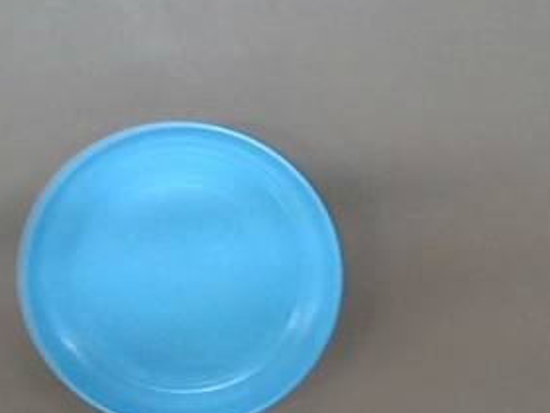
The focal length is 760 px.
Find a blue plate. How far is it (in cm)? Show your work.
Pixel: (179, 276)
Edge pixels: (18, 276), (340, 276)
Size in the image = 340 - 18 = 322 px
Actual size ≈ 19.8 cm
Depth = focal length × actual size / size in the image = 760 × 19.8 / 322 = 46.7 cm
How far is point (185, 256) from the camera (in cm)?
48.8
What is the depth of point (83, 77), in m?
0.461
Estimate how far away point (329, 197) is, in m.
0.488
